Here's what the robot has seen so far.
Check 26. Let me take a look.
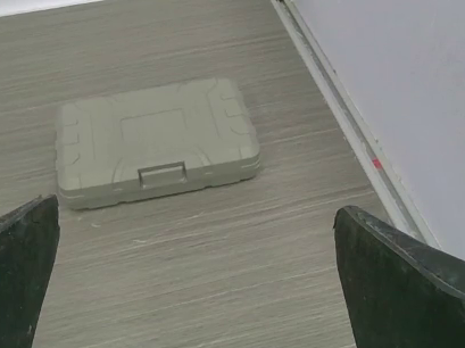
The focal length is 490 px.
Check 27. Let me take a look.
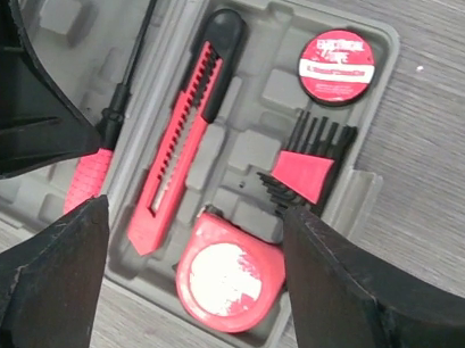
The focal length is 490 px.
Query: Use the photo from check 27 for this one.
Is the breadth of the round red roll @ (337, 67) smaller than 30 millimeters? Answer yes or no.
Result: no
